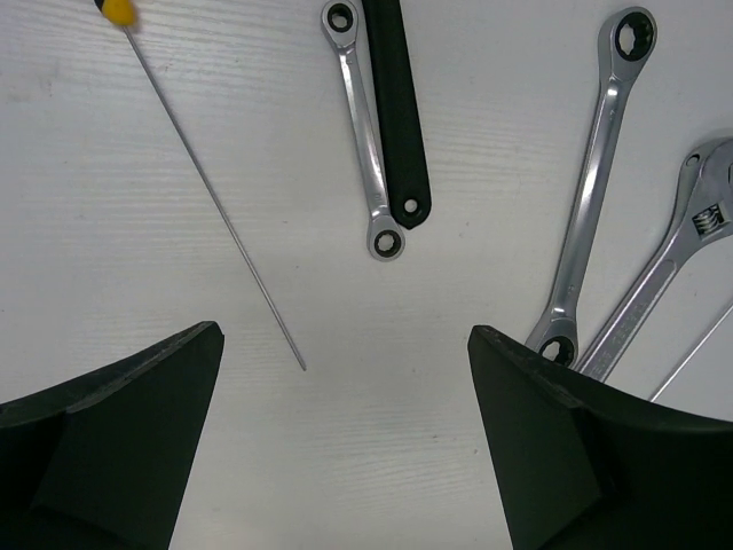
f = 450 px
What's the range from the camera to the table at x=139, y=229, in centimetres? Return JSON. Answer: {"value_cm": 23.1}
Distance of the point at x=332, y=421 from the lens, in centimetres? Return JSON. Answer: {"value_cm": 28.4}
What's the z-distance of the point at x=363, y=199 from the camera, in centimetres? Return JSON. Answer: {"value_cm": 25.3}
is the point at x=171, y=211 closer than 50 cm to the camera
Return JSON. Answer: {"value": true}
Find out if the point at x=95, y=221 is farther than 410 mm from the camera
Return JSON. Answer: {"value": false}
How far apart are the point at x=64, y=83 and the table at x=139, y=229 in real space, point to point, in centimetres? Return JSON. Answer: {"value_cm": 7.5}
